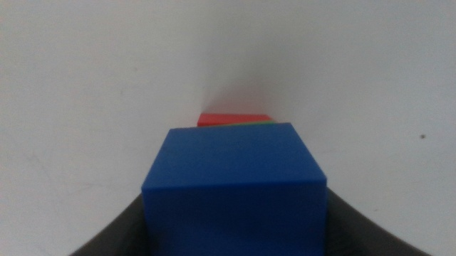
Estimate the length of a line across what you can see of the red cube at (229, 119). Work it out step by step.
True size ≈ 5.6 cm
Edges: (198, 119), (272, 119)
Apparent size = 272 - 198 = 74 px
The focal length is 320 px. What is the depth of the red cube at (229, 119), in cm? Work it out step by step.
Distance from the camera = focal length × true size / apparent size = 320 × 5.6 / 74 = 24.2 cm
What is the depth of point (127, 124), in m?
0.242
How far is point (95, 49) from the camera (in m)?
0.234
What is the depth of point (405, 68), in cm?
25.5
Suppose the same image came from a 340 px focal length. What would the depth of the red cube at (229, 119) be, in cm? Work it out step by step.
Distance from the camera = focal length × true size / apparent size = 340 × 5.6 / 74 = 25.7 cm
